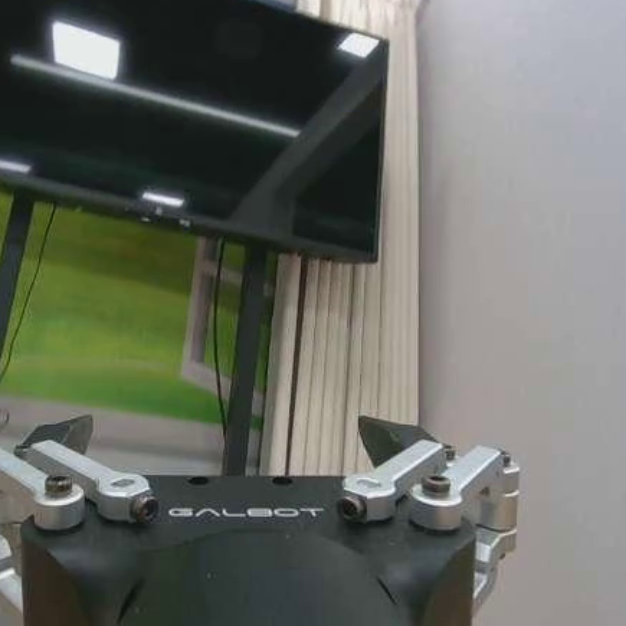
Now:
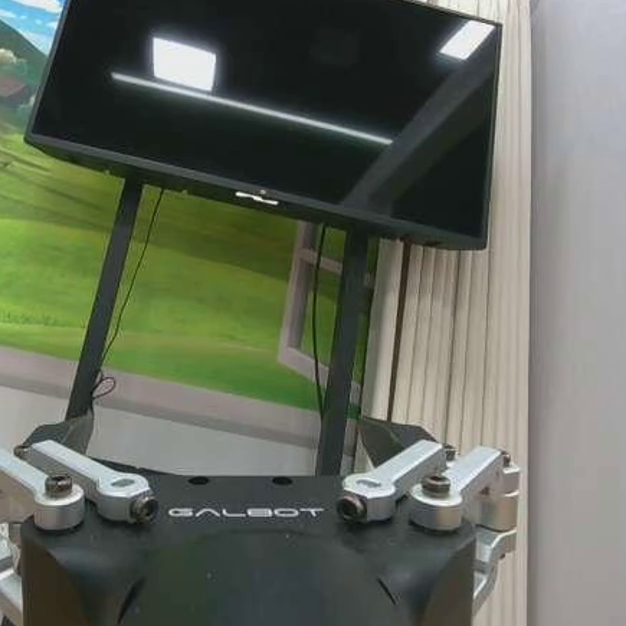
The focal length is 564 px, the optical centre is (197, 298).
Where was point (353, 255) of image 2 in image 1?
[252, 265]
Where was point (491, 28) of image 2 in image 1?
[380, 41]
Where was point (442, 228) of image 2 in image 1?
[336, 242]
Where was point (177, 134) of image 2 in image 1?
[67, 150]
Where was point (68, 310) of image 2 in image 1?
out of view
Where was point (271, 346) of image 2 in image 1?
[173, 362]
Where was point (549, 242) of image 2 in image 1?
[435, 250]
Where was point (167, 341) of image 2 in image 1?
[66, 363]
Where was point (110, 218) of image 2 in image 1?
out of view
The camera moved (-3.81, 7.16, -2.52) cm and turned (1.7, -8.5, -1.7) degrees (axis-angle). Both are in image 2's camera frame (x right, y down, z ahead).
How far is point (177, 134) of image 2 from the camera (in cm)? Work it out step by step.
Same point in image 1: (67, 150)
Lens distortion: small
Without the rotation = (67, 150) rotated by (-1.7, 8.5, 1.7) degrees = (157, 168)
Parallax in y = 168 - 134 = 34 px
Pixels from centre = 168 - 298 = -130 px
Depth = (focal length × move down - pixels from centre × move ahead) / parallax = (564 × 7.16 - (-130) × (-2.52)) / 34 = (4038.24 - 327.6) / 34 = 3710.64 / 34 = 109.1 cm
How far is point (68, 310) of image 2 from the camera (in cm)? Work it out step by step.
Same point in image 1: out of view, so can't triangulate
Depth by eye ≈ 123.0 cm
